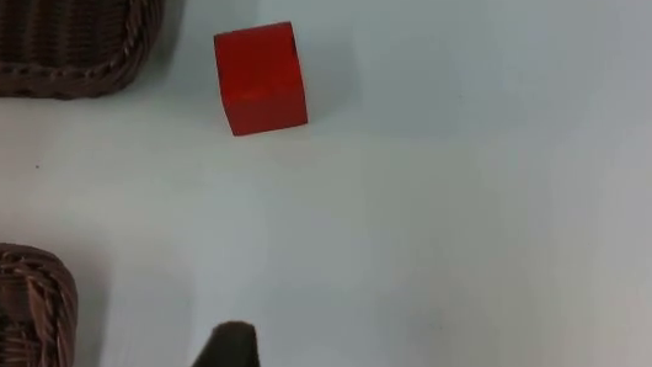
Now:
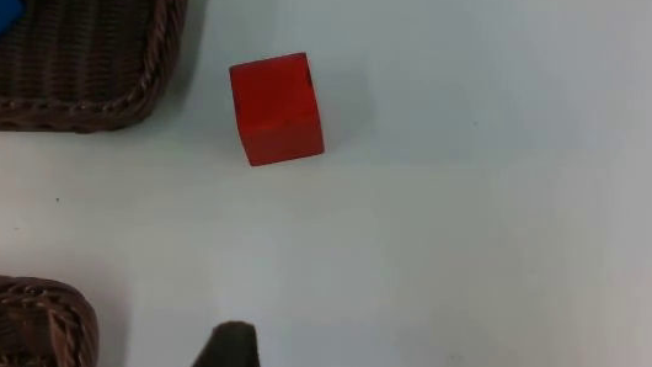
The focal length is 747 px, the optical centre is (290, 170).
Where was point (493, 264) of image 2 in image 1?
[474, 236]
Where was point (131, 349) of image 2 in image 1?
[110, 316]
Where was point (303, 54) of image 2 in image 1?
[288, 24]
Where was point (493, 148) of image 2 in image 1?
[477, 121]
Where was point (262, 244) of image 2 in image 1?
[244, 214]
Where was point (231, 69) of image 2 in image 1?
[216, 38]
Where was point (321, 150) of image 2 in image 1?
[305, 121]
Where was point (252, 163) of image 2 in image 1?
[236, 132]
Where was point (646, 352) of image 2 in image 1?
[622, 324]
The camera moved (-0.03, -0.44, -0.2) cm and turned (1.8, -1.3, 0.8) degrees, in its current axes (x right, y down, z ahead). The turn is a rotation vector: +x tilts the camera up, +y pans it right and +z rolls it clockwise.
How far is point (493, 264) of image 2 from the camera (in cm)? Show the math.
Same point in image 1: (474, 236)
Lens distortion: small
Without the rotation = (474, 236) rotated by (-1.8, 1.3, -0.8) degrees = (494, 257)
Shift in y = 257 - 264 = -7 px, too small to triangulate
Depth ≈ 44.2 cm
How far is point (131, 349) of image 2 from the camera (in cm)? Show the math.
Same point in image 1: (110, 316)
Lens distortion: small
Without the rotation = (110, 316) rotated by (-1.8, 1.3, -0.8) degrees = (129, 342)
Shift in y = 342 - 349 = -7 px, too small to triangulate
Depth ≈ 44.5 cm
